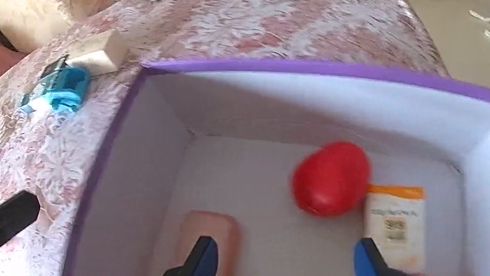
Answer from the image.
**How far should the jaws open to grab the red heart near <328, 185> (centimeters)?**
6.7

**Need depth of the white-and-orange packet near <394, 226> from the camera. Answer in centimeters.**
21.3

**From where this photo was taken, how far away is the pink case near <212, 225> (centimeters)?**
22.9

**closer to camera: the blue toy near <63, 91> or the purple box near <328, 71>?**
purple box

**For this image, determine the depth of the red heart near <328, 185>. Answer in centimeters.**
20.8

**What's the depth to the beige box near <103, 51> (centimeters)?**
34.0

